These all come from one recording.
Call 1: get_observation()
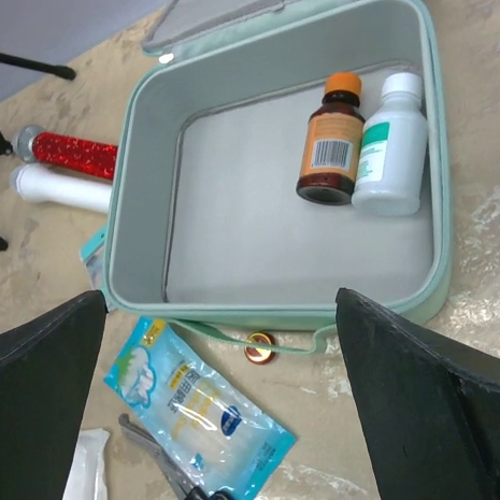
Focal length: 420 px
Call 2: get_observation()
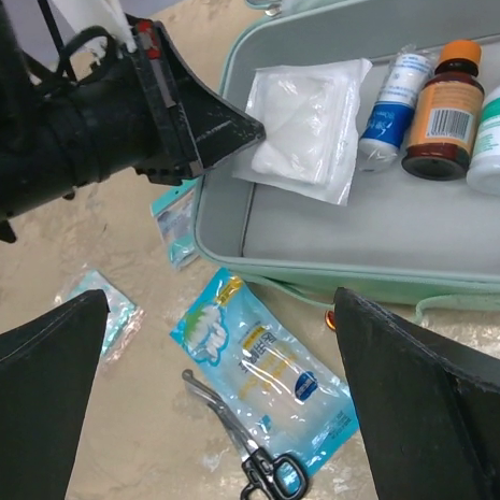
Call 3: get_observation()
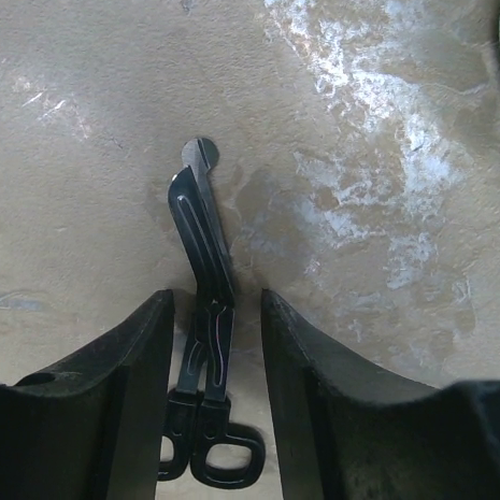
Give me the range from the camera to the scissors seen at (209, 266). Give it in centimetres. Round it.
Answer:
Maybe 14 centimeters.
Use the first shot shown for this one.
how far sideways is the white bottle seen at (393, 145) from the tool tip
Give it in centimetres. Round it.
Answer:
12 centimeters right.
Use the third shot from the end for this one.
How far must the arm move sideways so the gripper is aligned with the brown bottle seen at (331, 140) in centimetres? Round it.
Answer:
Something like 8 centimeters right.
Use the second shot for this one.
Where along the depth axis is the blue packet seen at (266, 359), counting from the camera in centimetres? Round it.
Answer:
Around 35 centimeters.
